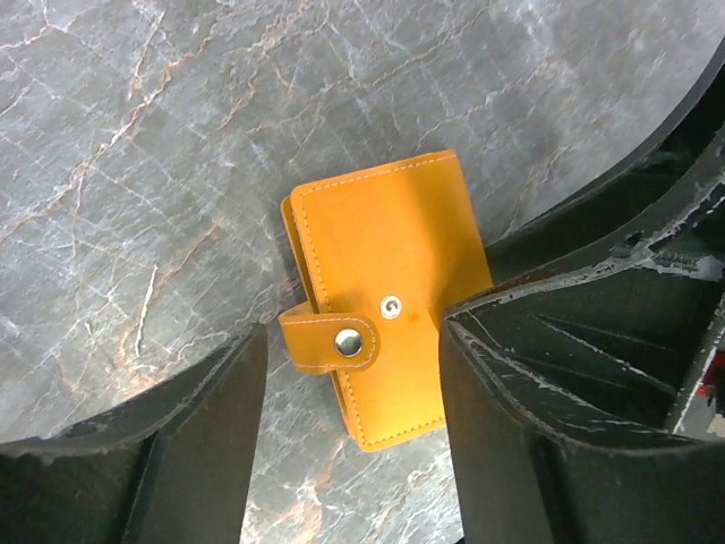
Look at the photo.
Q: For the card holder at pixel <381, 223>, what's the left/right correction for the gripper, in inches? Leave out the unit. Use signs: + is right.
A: 0.4
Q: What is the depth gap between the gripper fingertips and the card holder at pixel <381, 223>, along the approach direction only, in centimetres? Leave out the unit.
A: 5.0
